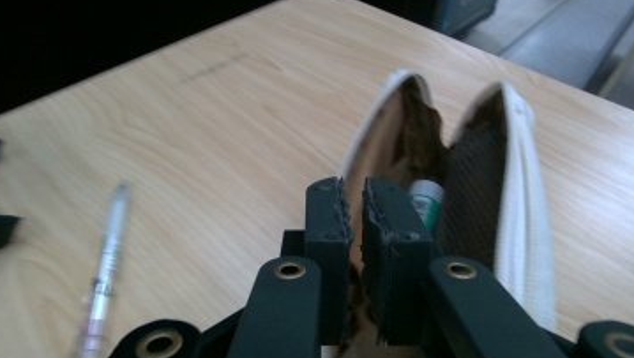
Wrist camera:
As for the spot at (106, 82) and the spot at (523, 115), the farther away is the spot at (106, 82).
The spot at (604, 50) sits 1362 millimetres from the camera.
In camera coordinates, the spot at (451, 166) has a depth of 230 millimetres.
The camera's distance to the spot at (191, 119) comes out to 354 millimetres.
Between the spot at (309, 34) and the spot at (115, 323), the one lying at greater depth is the spot at (309, 34).
The distance of the spot at (191, 119) from the spot at (106, 82) is about 116 millimetres.
